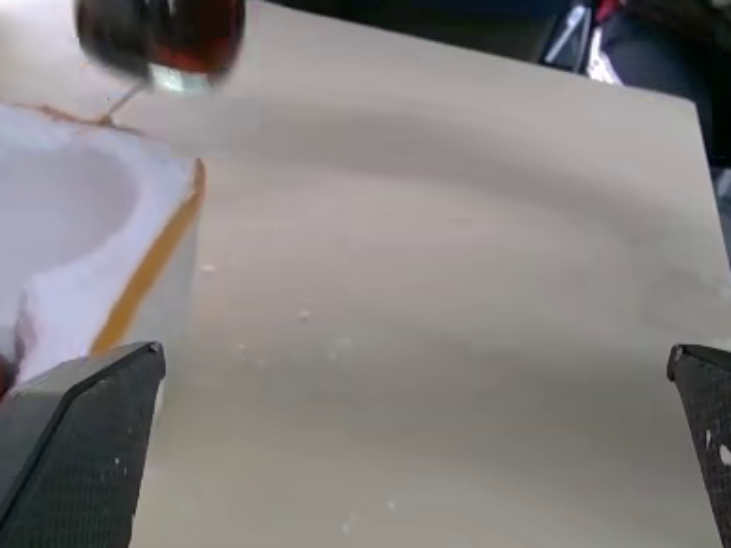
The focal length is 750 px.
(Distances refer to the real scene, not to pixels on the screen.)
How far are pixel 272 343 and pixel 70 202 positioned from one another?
0.12 m

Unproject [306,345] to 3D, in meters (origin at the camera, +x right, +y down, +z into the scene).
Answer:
(-0.027, 0.033, 0.340)

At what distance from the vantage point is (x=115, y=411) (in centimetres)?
8.5

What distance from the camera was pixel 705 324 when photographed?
40.2 cm

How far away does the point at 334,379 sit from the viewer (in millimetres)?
326

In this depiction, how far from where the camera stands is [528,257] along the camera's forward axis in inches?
16.74

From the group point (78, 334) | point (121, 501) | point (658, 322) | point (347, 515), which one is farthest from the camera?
point (658, 322)

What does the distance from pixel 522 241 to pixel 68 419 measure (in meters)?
0.39

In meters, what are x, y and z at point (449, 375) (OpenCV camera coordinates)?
(0.038, 0.047, 0.340)

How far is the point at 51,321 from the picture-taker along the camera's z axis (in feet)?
0.66

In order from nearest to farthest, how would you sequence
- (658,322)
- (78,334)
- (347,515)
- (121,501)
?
(121,501) → (78,334) → (347,515) → (658,322)

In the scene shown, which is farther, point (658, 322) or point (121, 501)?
point (658, 322)

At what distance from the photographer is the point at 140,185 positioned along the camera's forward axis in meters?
0.25

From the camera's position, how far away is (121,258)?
22.8 cm

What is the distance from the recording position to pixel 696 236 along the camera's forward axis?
18.63 inches

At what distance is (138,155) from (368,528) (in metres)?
0.16

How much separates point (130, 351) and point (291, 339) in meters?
0.24

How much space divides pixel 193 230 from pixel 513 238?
225 millimetres

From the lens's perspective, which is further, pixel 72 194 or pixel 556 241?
pixel 556 241

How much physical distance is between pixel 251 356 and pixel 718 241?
0.31 m

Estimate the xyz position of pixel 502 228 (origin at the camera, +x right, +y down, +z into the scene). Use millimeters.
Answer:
(80, -26, 443)

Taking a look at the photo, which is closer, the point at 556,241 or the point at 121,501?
the point at 121,501

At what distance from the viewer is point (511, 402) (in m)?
0.33
